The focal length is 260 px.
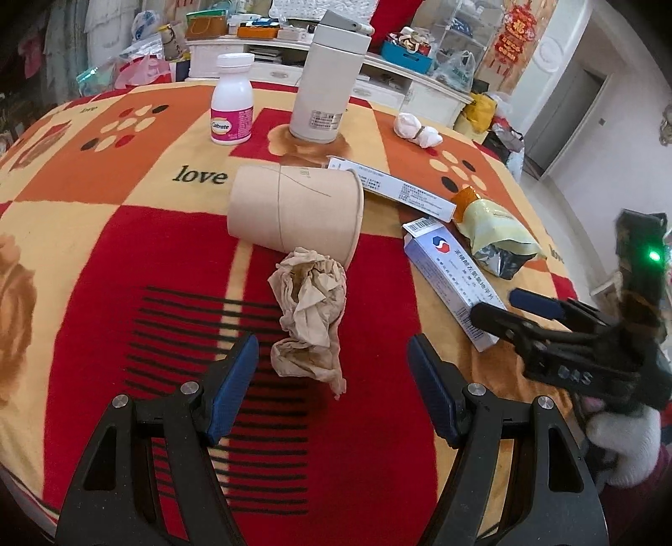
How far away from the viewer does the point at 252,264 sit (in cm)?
17.8

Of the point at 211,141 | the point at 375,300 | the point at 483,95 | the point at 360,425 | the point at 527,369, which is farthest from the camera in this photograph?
the point at 483,95

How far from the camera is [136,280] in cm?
14.6

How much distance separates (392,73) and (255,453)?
6.599ft

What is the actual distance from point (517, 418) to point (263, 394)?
12.6 centimetres

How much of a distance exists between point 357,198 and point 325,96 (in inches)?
6.77

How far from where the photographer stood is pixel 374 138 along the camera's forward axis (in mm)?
333

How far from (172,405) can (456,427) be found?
88 mm

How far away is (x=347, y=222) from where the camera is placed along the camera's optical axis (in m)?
0.165

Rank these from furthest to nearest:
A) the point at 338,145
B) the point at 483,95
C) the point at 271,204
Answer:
the point at 483,95 > the point at 338,145 > the point at 271,204

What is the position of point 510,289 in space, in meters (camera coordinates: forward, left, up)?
(0.233, -0.193, -0.016)

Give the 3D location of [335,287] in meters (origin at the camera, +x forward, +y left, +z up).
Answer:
(0.136, -0.002, -0.007)

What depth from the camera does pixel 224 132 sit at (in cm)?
24.0

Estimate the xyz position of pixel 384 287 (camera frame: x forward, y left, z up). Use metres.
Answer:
(0.194, -0.040, -0.009)

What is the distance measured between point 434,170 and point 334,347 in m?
0.304

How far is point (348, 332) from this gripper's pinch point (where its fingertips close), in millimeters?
39

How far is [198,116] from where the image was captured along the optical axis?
28.0cm

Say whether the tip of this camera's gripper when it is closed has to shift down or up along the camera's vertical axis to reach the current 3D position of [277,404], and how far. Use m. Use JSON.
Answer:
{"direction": "down", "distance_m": 0.039}

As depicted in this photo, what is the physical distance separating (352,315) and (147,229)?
0.177 m

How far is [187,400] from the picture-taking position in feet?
0.216

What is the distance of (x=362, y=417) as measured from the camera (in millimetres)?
138

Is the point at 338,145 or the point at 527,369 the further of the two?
the point at 338,145

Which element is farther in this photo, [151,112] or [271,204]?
[151,112]

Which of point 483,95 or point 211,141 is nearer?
point 211,141

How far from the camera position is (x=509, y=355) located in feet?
0.613

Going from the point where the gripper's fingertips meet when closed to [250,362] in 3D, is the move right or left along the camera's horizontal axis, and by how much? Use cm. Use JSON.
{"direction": "left", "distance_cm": 3.5}

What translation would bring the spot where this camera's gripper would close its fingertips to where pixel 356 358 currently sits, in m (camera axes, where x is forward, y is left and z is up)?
(0.028, -0.015, -0.019)
